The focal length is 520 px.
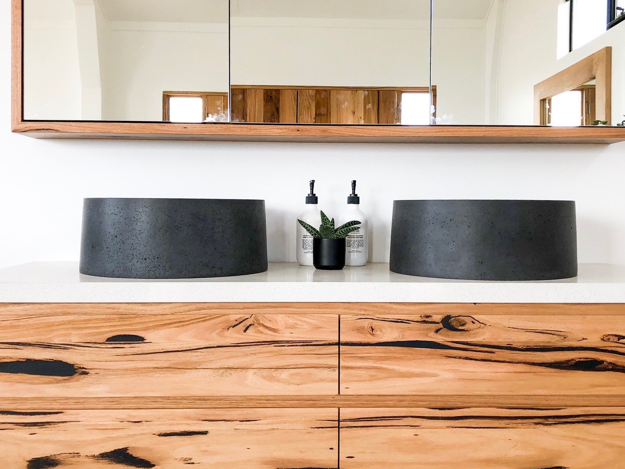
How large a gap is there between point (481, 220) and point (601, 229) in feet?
1.71

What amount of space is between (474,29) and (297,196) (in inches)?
23.4

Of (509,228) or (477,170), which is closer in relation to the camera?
(509,228)

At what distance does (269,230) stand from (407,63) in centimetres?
54

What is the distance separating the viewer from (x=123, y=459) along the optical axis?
0.98 metres

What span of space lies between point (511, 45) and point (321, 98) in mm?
482

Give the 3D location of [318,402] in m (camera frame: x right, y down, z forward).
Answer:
(0.01, 0.32, 0.98)

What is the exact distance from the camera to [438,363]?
976 millimetres

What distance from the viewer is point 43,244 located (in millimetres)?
1358

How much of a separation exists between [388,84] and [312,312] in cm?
60

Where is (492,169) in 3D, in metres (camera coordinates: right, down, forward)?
(0.47, -0.17, 1.35)

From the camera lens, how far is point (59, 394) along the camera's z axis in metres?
0.97

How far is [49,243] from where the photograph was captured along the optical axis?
4.45 feet

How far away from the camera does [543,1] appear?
1.26 meters

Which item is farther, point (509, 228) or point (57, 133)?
point (57, 133)

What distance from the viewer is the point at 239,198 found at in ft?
4.28

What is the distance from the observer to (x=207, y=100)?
4.07ft

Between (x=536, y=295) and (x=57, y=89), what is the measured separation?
1151 mm

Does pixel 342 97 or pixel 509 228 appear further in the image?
pixel 342 97

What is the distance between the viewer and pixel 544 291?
3.21ft

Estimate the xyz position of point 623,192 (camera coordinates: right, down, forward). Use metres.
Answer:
(0.82, -0.11, 1.35)
